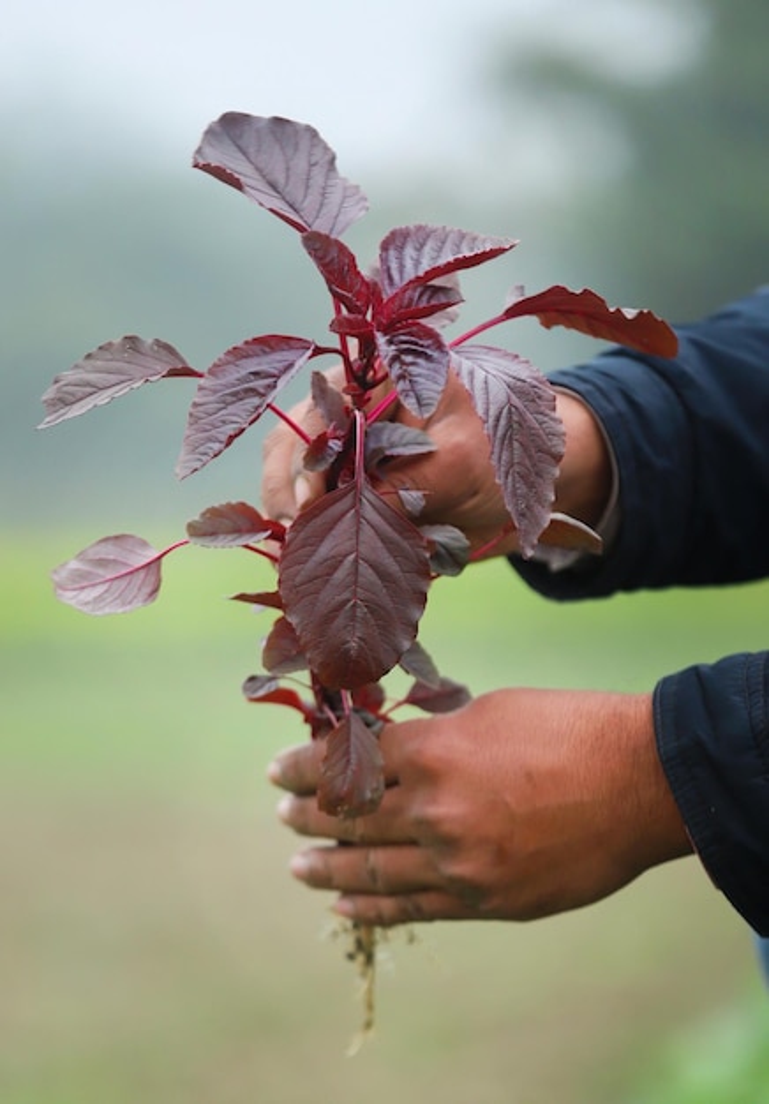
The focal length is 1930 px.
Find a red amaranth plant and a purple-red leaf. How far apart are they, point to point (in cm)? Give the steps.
Red amaranth plant: at (353, 522), depth ≈ 73.4 cm
Purple-red leaf: at (515, 432), depth ≈ 71.4 cm
Gap in the image plane ≈ 6.9 cm
Depth gap = 73.4 - 71.4 = 2.0 cm
Straight-line distance = √(gap in the image plane² + depth gap²) = √(6.9² + 2.0²) = 7.2 cm
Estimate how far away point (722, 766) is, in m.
0.809
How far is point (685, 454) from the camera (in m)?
1.016
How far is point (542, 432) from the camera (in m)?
0.717
